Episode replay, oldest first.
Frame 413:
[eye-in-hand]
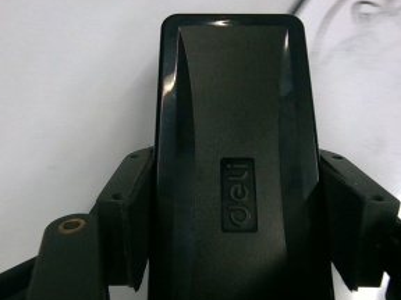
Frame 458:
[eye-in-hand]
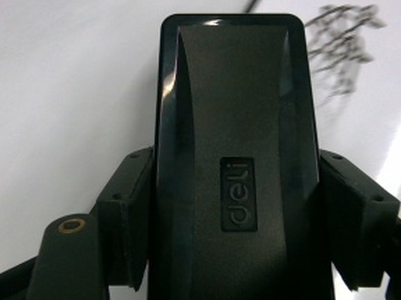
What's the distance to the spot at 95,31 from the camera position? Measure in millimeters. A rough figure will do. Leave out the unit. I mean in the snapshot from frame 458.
147
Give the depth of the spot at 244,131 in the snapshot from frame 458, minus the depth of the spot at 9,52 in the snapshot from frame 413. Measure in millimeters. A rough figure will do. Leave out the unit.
-72
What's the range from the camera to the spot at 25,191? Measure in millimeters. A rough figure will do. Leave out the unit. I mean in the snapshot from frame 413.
132
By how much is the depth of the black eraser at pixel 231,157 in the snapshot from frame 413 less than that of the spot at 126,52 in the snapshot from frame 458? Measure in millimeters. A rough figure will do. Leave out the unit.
63
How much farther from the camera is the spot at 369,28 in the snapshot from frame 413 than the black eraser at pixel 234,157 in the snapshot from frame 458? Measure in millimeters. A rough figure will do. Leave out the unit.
51
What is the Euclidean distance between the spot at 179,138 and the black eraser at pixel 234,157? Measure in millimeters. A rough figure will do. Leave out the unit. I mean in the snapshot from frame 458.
16
